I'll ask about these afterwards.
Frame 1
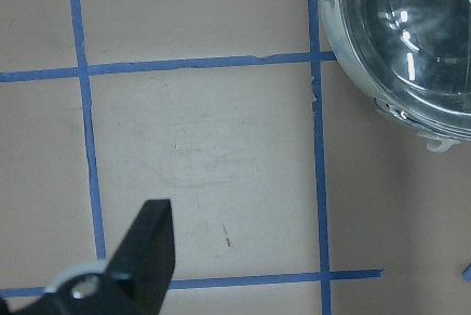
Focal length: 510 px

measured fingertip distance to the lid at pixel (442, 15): 320mm
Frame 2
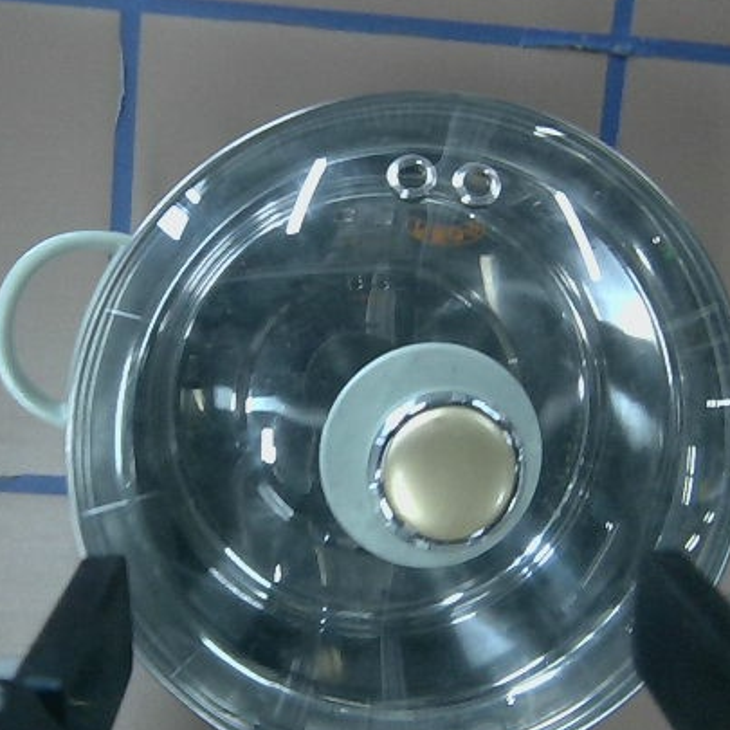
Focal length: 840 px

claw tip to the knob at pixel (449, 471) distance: 83mm
